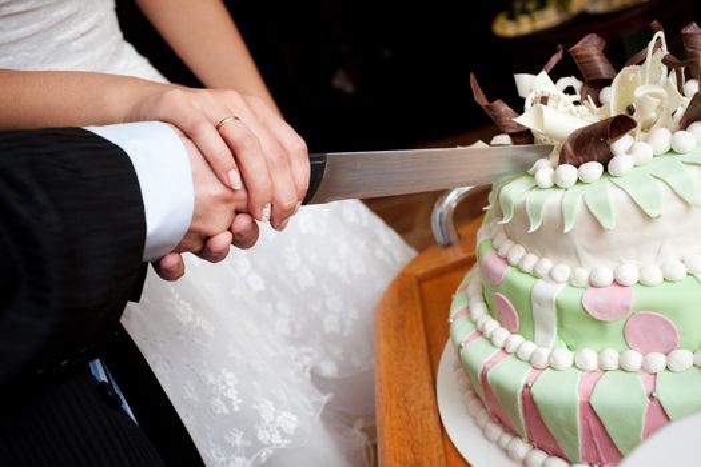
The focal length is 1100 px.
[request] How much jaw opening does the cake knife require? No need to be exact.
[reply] 4cm
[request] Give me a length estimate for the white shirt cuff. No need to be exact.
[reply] 10cm
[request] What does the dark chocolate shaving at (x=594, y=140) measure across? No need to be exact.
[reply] 3cm
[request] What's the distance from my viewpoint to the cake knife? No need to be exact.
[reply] 92cm
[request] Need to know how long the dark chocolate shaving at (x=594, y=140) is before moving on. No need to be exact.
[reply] 7cm
